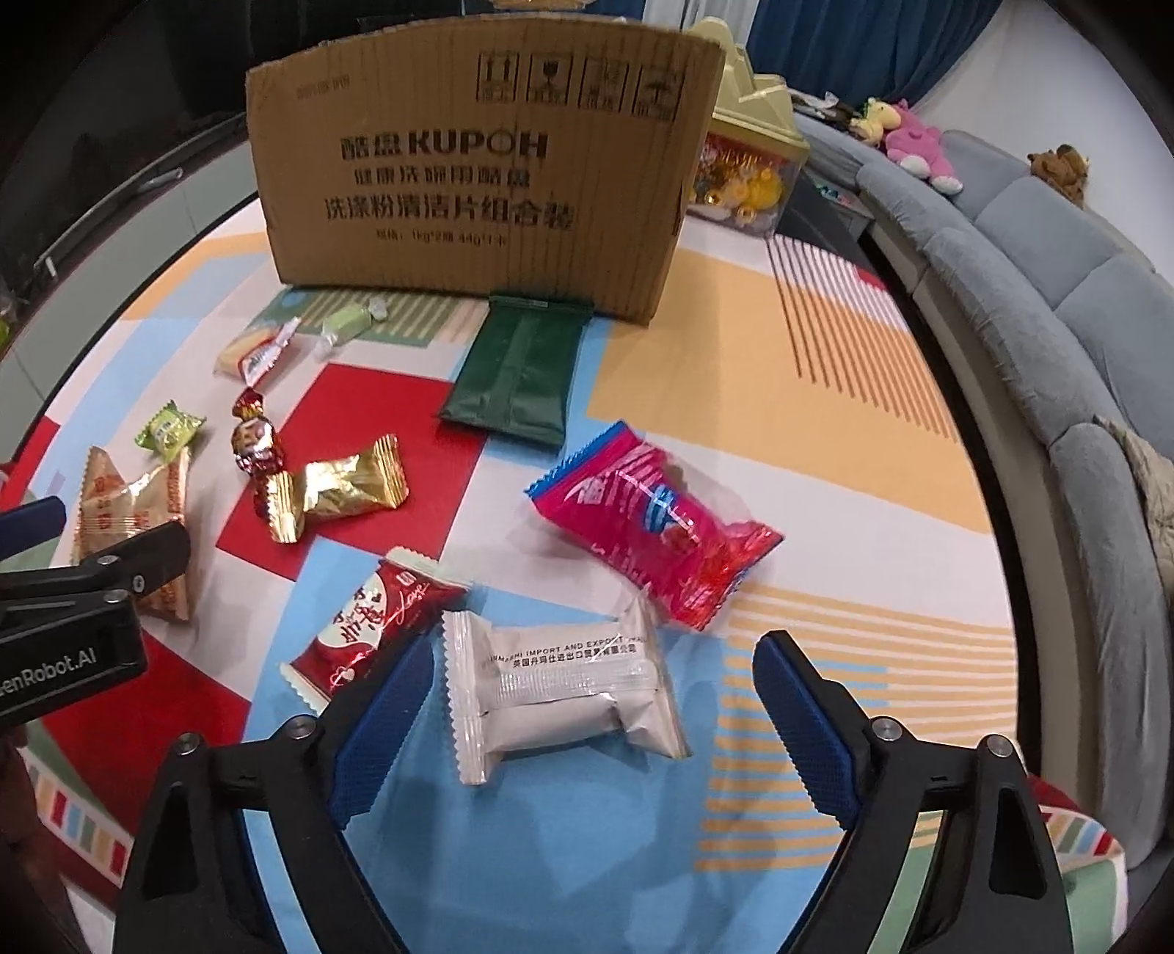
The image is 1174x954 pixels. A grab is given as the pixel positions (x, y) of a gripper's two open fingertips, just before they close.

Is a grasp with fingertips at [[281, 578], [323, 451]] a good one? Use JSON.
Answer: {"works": true}

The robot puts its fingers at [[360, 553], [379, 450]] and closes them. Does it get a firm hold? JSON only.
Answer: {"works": false, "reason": "slips"}

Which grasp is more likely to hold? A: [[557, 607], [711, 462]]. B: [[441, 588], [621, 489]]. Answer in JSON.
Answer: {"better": "A", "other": "finger_hits_object"}

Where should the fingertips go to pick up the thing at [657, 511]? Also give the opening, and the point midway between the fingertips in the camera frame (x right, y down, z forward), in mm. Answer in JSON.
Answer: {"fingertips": [[565, 446], [754, 605]], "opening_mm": 89, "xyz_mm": [22, 6, 156]}

